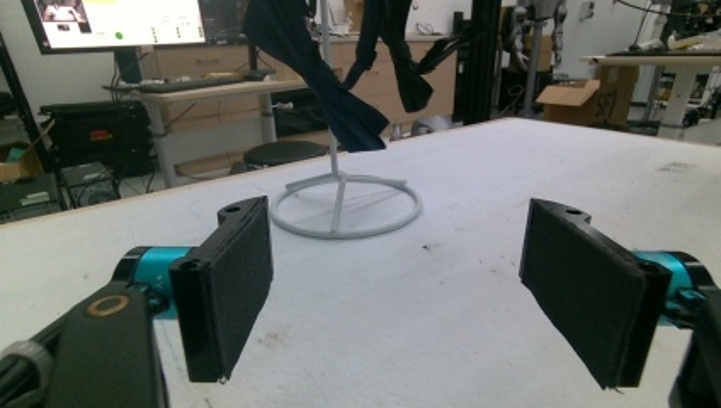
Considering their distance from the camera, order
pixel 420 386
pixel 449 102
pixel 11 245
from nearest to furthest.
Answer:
pixel 420 386 → pixel 11 245 → pixel 449 102

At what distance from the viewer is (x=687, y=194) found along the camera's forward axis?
344 mm

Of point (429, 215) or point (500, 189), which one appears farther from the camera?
point (500, 189)

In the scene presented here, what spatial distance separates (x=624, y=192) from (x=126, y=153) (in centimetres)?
269.9

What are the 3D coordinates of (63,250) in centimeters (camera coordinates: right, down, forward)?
(-22.5, 3.5, 27.7)

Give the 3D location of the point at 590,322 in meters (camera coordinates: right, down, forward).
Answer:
(0.046, 0.024, 0.074)

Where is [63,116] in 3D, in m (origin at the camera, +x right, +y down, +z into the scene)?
(-1.741, -0.514, 2.145)

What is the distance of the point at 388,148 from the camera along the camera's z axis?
51.8cm

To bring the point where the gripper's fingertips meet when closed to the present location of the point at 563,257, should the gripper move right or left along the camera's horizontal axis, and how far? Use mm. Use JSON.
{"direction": "right", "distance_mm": 37}

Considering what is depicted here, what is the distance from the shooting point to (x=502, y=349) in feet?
0.58

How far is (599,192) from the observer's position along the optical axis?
0.35 meters

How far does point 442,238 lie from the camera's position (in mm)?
279

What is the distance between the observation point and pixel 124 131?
2.30 metres

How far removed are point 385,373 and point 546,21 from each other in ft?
12.82

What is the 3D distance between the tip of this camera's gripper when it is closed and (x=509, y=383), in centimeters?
10.0

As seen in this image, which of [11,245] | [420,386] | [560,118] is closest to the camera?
[420,386]

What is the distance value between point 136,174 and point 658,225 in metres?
2.79

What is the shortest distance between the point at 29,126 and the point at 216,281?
2.87 meters

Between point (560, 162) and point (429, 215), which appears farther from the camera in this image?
point (560, 162)

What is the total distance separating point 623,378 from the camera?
68 millimetres

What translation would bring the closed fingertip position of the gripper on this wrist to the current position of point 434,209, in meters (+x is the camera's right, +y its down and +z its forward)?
(0.055, -0.002, 0.213)

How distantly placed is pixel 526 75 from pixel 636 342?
156.90 inches

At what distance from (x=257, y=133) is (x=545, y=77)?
2.98 meters

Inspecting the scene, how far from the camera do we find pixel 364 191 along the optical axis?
37.1cm

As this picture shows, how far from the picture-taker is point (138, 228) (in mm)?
307

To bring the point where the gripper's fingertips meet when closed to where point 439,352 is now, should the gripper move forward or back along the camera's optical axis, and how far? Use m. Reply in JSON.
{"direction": "forward", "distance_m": 0.062}

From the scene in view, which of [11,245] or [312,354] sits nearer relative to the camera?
[312,354]
